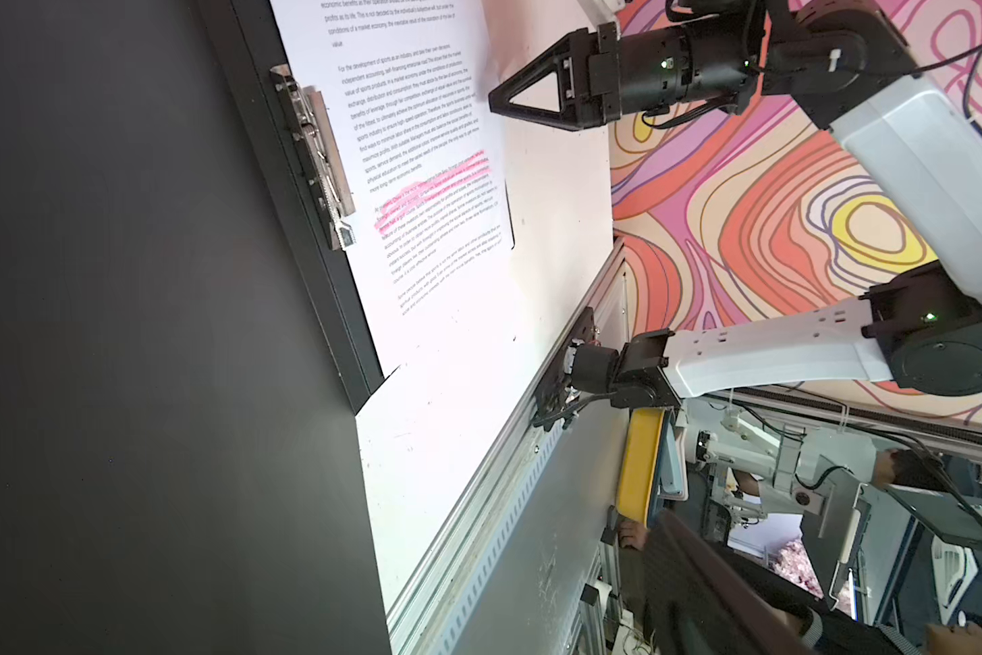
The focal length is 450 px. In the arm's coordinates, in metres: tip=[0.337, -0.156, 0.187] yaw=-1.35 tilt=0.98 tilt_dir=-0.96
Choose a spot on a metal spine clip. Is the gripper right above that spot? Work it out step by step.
Metal spine clip: at (302, 101)
Going straight down, the gripper lands at: (113, 380)
Gap right in the picture ≈ 0.102 m
Gap up in the picture ≈ 0.125 m
Picture right, in the arm's axes = (cos(yaw), sin(yaw)) = (cos(-1.35), sin(-1.35)) = (0.219, -0.976)
Picture up, in the arm's axes = (-sin(yaw), cos(yaw)) = (0.976, 0.219)
Move = gap right * picture right + gap up * picture up = 0.102 * (0.219, -0.976) + 0.125 * (0.976, 0.219) = (0.144, -0.072) m
Goal = tip + move = (0.337, -0.156) + (0.144, -0.072) = (0.481, -0.228) m
Length of the move = sqrt(0.144^2 + (-0.072)^2) = 0.161 m
Lined up (within 0.02 m)? 0.161 >= 0.02, so no
